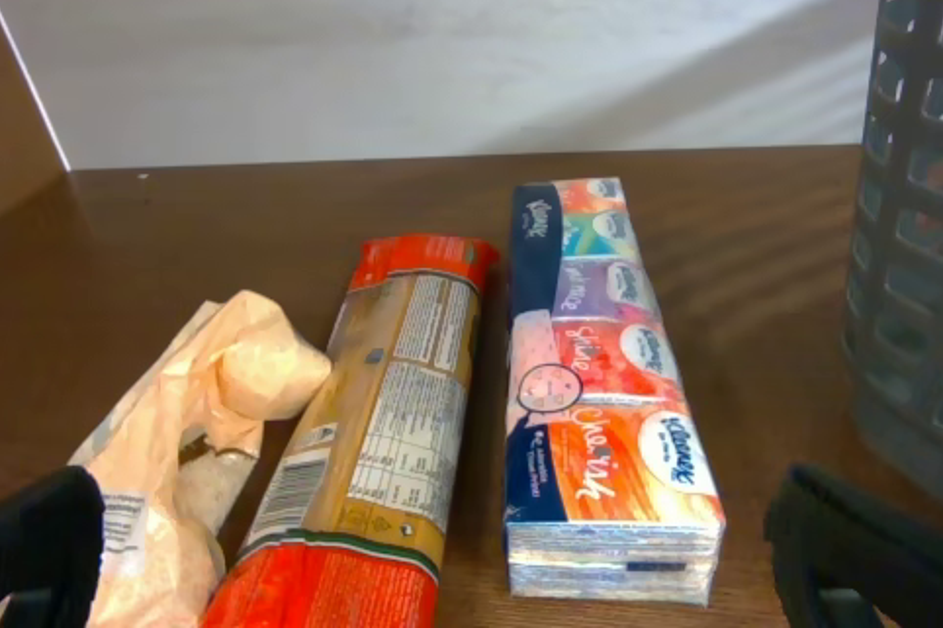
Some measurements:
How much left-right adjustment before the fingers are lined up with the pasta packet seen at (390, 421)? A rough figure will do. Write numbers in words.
left three centimetres
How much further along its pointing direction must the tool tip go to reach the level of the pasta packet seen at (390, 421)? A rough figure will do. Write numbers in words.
sixteen centimetres
